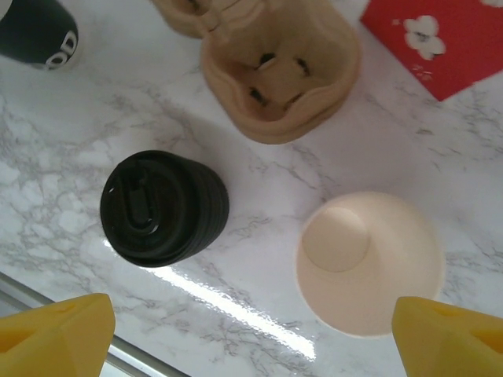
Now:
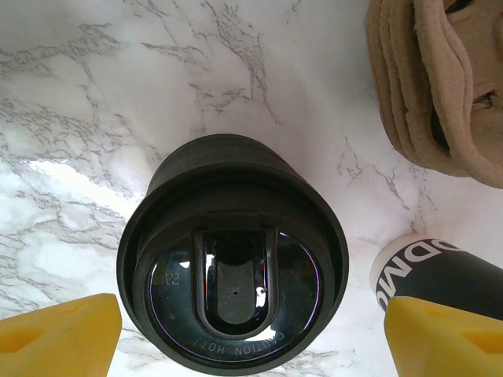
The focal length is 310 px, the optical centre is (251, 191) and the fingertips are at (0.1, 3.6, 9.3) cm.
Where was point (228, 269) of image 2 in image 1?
[133, 192]
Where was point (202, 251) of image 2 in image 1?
[122, 185]
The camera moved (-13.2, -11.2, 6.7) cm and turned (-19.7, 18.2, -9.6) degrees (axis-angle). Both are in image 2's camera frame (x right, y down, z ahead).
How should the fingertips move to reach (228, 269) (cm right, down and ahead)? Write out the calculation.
In image 1: (133, 192)
Lens distortion: small
Without the rotation = (133, 192) rotated by (19.7, -18.2, 9.6) degrees = (-5, 32)
Disparity in y = 32 − 269 = -237 px
Pixels from centre = 32 − 191 = -159 px
Depth = (focal length × move down − pixels from centre × move ahead) / disparity = (310 × (-11.2) − (-159) × 6.7) / (-237) = (-3472 − (-1065.3)) / (-237) = -2406.7 / (-237) = 10.2 cm
Right of the camera = (x − centre x) × depth / focal length = (228 − 251) × 10.2 / 310 = -0.8 cm
Down from the camera = (y − centre y) × depth / focal length = (269 − 191) × 10.2 / 310 = 2.6 cm
Offset = (right, down, depth) − fingertips = (-0.8, 2.6, 10.2) − (0.1, 3.6, 9.3) = (-0.9, -1.0, 0.9) cm
Between the fingers? maybe
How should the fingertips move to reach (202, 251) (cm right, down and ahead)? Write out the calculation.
In image 1: (122, 185)
Lens distortion: small
Without the rotation = (122, 185) rotated by (19.7, -18.2, 9.6) degrees = (-23, 18)
Disparity in y = 18 − 251 = -233 px
Pixels from centre = 18 − 191 = -173 px
Depth = (focal length × move down − pixels from centre × move ahead) / disparity = (310 × (-11.2) − (-173) × 6.7) / (-233) = (-3472 − (-1159.1)) / (-233) = -2312.9 / (-233) = 9.9 cm
Right of the camera = (x − centre x) × depth / focal length = (202 − 251) × 9.9 / 310 = -1.6 cm
Down from the camera = (y − centre y) × depth / focal length = (251 − 191) × 9.9 / 310 = 1.9 cm
Offset = (right, down, depth) − fingertips = (-1.6, 1.9, 9.9) − (0.1, 3.6, 9.3) = (-1.7, -1.7, 0.6) cm
Between the fingers? maybe
